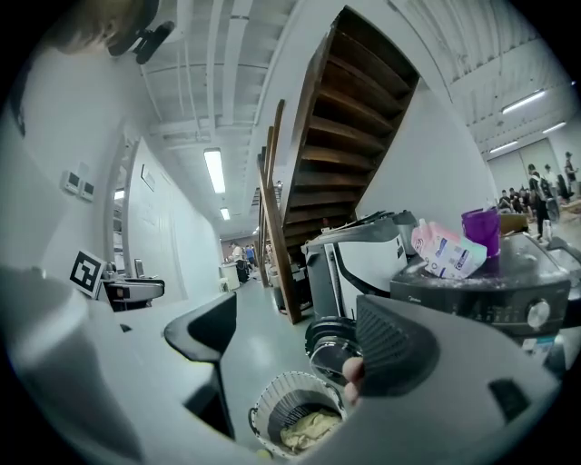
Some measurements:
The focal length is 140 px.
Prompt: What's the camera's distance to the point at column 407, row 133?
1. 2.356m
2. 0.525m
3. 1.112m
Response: 3

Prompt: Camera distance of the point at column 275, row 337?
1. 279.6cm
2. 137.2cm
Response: 2

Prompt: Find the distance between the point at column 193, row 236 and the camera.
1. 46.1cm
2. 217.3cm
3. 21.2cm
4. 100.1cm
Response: 2

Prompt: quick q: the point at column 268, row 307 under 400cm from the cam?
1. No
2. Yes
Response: 2

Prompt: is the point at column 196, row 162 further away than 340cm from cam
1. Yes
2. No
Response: 2

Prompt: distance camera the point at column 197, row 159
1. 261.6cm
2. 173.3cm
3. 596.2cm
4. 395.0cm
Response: 2

